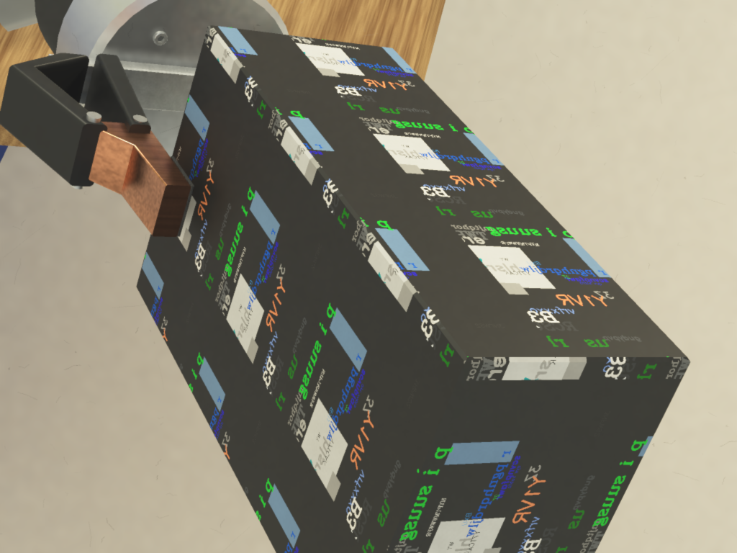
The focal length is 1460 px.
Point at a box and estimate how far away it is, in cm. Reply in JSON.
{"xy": [392, 316], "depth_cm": 34.3}
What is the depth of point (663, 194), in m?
1.65
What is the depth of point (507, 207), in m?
0.39
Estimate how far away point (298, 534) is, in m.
0.38
